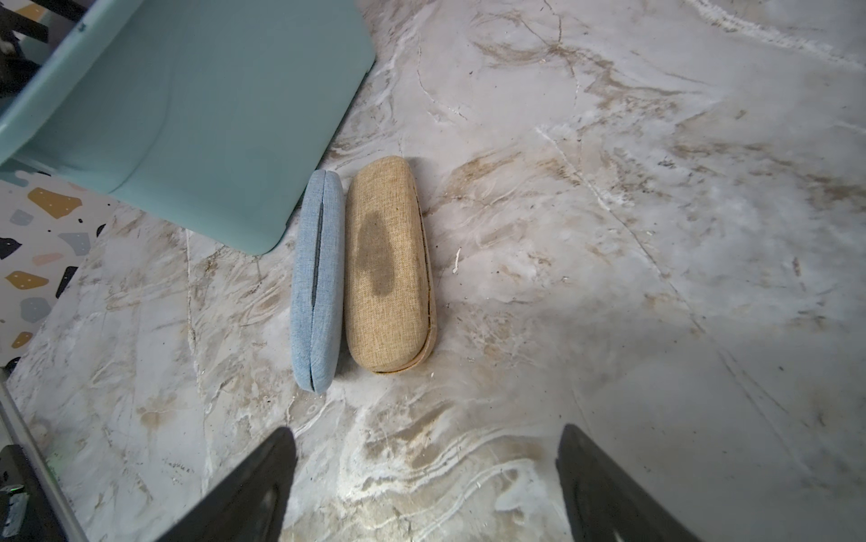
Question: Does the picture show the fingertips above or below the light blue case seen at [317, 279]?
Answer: Below

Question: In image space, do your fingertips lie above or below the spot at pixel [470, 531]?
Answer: Above

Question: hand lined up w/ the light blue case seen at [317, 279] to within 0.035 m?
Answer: No

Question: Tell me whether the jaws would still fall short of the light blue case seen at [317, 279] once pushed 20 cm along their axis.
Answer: No

